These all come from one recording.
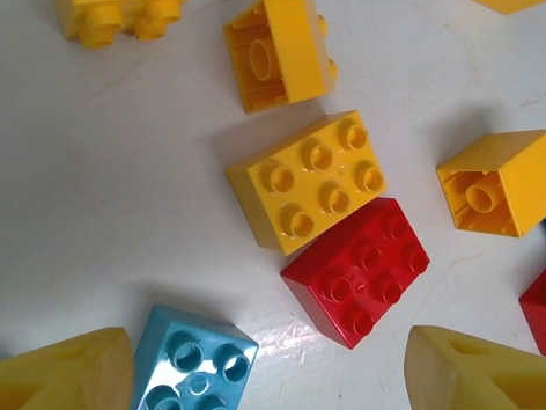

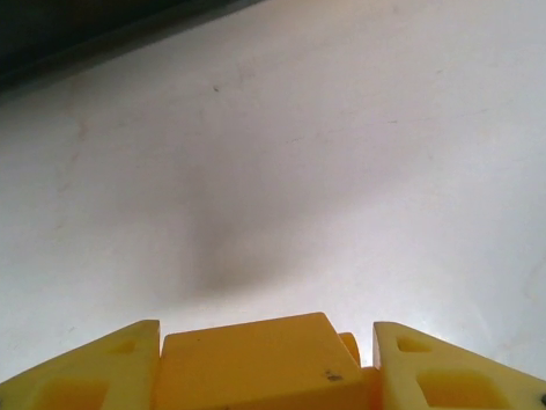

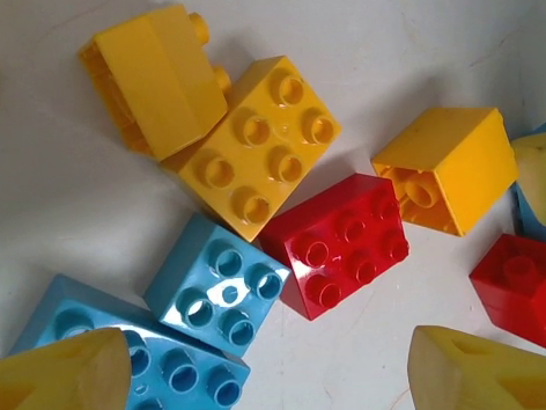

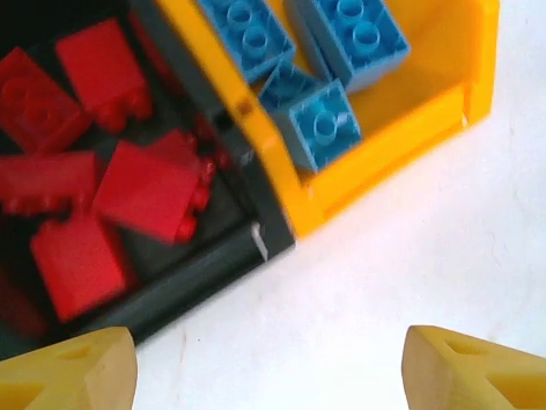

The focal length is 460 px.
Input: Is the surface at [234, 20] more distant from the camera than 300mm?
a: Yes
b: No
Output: b
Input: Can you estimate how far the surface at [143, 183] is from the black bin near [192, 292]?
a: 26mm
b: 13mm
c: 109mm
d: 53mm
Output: d
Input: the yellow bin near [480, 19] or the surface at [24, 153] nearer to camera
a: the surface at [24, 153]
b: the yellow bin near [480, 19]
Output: b
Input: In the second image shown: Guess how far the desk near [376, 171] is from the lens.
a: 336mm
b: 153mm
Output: b
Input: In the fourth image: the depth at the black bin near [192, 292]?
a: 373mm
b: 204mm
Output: b
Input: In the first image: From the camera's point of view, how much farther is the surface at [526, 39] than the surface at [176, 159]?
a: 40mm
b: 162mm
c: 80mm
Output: c
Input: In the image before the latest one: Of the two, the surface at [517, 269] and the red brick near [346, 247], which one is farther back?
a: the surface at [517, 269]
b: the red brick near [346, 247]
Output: a
